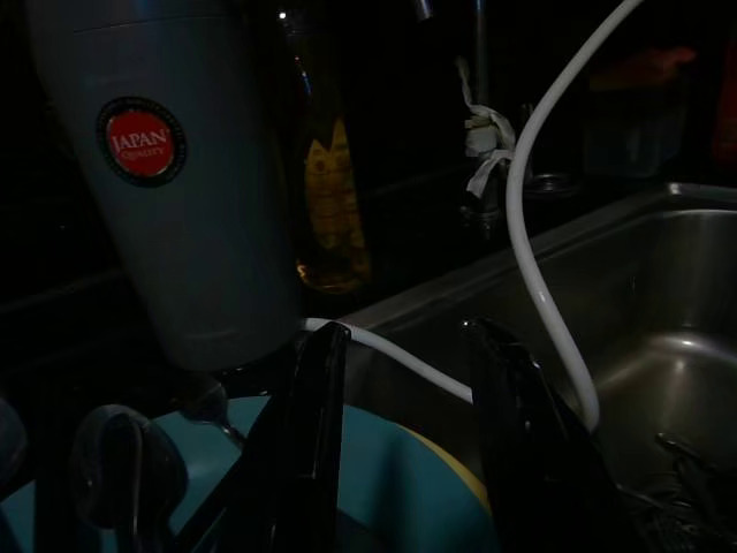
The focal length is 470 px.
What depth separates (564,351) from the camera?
28.4cm

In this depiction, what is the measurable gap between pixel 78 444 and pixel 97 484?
0.03m

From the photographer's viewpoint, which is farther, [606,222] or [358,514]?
[606,222]

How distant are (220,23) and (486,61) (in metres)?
0.29

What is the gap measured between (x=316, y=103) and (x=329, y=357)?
30.5 cm

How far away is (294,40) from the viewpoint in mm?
340

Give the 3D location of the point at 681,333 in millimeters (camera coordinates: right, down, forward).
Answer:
(401, 80, 598)

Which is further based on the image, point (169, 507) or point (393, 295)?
point (393, 295)

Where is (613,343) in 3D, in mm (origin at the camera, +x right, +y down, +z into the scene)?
(309, 92, 590)

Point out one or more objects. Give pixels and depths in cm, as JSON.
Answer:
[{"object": "spoon", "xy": [114, 471], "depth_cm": 20.8}]

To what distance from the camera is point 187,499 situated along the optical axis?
214 millimetres

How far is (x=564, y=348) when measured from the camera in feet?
0.93

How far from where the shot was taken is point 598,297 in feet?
1.81

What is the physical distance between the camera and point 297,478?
0.07 meters

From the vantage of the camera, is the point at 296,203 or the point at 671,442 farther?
the point at 671,442

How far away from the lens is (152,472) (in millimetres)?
209

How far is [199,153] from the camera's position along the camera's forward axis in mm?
268

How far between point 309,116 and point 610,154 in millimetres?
428
